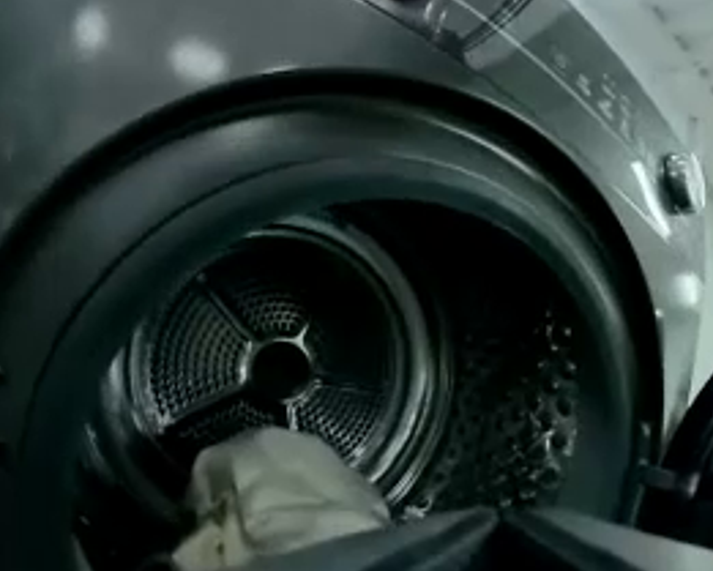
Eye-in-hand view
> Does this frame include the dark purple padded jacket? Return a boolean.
False
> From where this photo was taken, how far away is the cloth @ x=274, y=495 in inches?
The camera sees the cloth @ x=274, y=495 at a depth of 14.1 inches.
